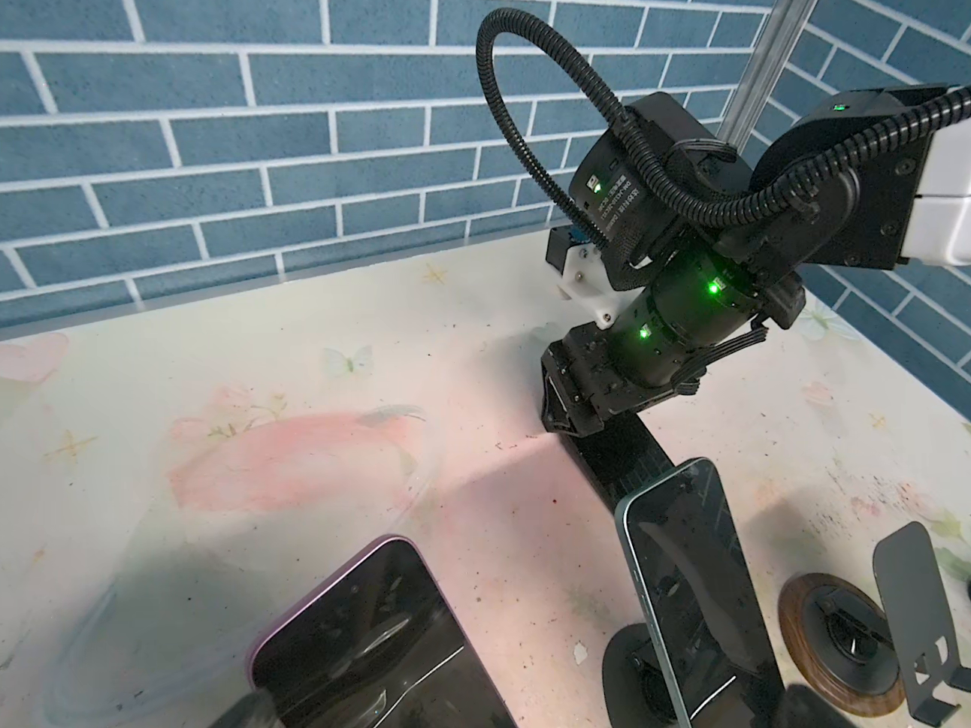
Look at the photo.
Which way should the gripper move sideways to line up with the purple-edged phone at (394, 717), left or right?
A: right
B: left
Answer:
B
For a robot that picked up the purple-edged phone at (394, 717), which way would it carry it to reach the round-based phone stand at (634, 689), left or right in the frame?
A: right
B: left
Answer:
A
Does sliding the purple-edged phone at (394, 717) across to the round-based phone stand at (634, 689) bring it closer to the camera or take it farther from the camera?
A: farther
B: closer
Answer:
A
